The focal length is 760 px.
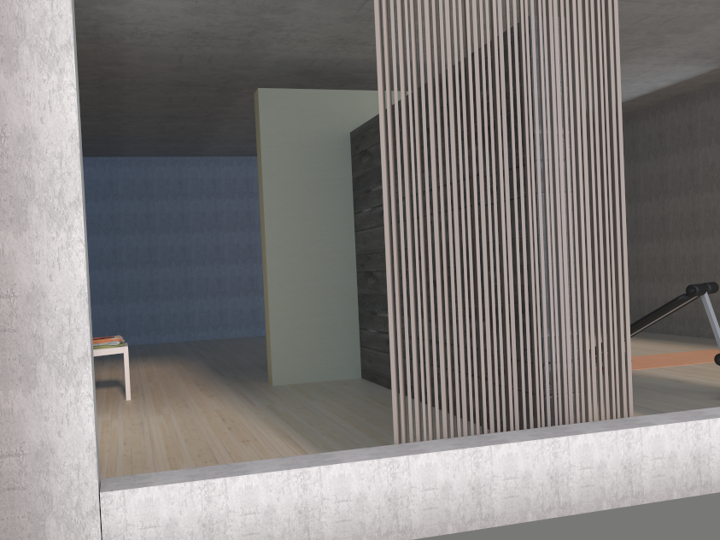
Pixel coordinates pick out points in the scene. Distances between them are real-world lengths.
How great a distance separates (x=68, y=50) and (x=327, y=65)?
4507 mm

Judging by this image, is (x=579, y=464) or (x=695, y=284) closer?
(x=579, y=464)

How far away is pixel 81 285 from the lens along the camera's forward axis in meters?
2.42

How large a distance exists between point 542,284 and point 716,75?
19.4 ft

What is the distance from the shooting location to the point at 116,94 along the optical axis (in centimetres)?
738

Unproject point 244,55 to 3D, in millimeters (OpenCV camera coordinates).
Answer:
(-955, -1776, 6294)

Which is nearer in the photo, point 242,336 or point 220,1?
point 220,1

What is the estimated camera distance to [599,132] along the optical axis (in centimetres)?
332

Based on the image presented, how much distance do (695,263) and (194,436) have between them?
21.2 ft

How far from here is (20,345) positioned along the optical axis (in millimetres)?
2360

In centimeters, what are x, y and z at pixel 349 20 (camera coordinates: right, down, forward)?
(-8, -182, 556)

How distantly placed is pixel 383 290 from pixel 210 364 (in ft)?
9.71

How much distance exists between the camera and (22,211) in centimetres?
237

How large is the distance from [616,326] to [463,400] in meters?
0.77

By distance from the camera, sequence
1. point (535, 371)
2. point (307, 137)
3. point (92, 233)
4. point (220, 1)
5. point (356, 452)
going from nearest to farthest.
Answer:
point (356, 452) → point (535, 371) → point (220, 1) → point (307, 137) → point (92, 233)

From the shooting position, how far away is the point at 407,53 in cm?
300

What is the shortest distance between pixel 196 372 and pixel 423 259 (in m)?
4.97

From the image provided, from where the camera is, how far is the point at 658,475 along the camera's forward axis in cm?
308

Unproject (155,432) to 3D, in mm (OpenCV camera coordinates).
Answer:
(-1263, 1006, 4633)

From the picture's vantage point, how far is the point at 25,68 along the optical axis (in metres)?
2.38

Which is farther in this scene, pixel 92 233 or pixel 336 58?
pixel 92 233

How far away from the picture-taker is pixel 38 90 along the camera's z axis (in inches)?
94.0

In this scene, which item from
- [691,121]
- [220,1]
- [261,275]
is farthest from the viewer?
[261,275]
